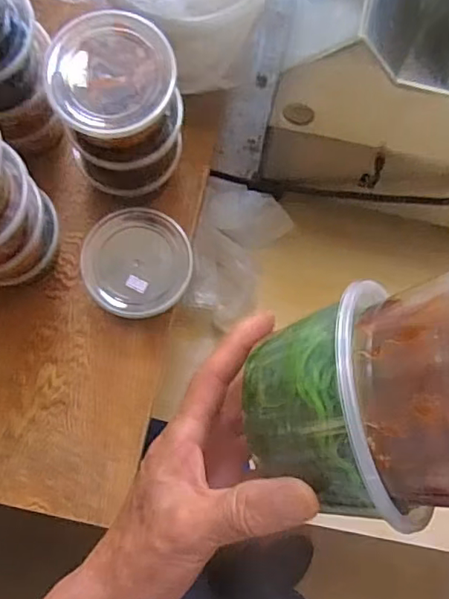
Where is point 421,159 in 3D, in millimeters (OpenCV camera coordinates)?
(243, -169, 725)

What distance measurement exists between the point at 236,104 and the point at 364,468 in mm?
762

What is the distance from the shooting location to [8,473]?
22.63 inches

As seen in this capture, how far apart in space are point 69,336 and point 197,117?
281 mm

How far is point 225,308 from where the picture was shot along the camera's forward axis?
78.4 centimetres

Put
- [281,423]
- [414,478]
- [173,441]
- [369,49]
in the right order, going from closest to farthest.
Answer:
[414,478] → [281,423] → [173,441] → [369,49]

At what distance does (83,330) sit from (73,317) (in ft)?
0.061

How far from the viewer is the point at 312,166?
741 millimetres

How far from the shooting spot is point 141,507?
0.258 m

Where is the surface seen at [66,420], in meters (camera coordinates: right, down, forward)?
(-0.174, 0.133, 0.594)

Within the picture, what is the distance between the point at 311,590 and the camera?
49.52 inches

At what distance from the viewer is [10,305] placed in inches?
24.42

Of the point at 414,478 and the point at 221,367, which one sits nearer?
the point at 414,478

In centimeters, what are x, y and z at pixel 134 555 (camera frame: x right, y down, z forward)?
(-4.2, 12.1, 24.8)

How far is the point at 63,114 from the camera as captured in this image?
501 mm

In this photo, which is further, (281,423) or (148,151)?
(148,151)

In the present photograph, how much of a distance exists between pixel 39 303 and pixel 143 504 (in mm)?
408

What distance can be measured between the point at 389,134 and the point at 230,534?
593mm

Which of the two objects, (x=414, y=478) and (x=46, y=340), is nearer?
(x=414, y=478)

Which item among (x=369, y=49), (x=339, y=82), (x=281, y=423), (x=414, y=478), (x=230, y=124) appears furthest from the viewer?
(x=230, y=124)

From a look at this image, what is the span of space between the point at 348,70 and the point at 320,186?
21.2cm

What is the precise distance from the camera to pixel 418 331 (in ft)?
0.690

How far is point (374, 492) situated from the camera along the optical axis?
208 mm
